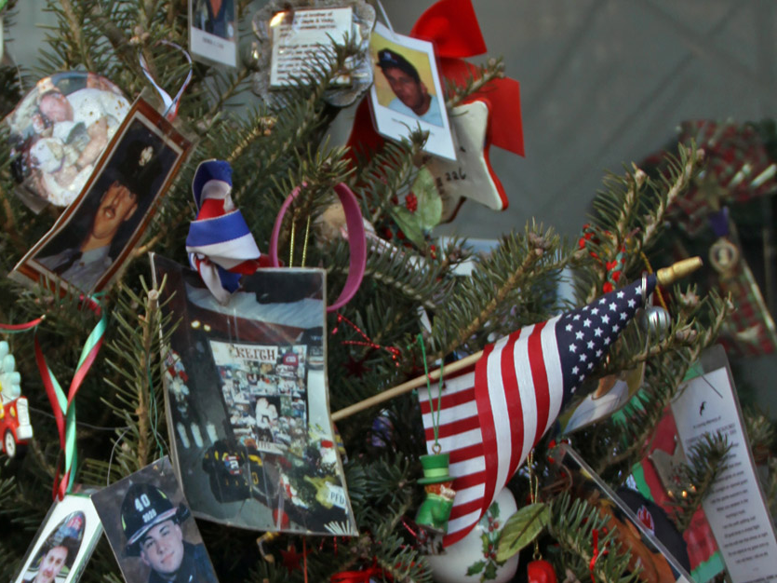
1. Can you tell how far the american flag ornament near column 519, row 398 is from the camera? No need to be exact.
Around 72cm
2. quick q: the memorial card ornament near column 252, row 399 under 40cm from the cam? Return a boolean.
False
3. Give me the depth of the smiling man photo near column 171, row 572. No need to be exact.
Around 67cm
4. What's the z-distance of the point at column 434, row 277 from the camera? No need to be exact.
Around 76cm
5. What's the straight distance from the point at column 214, row 470 over to the smiling man photo near column 171, row 572? No need to be exact.
Around 6cm
6. Checking: how far is the point at column 23, row 223 from my camera right now? No need to be exact.
Around 77cm
7. What is the direct line distance between the memorial card ornament near column 252, row 399 and the american flag ornament near column 519, row 398? No need to be exact.
Around 15cm
8. For this image, determine the depth of the point at column 214, row 470. No need to be exact.
Around 70cm
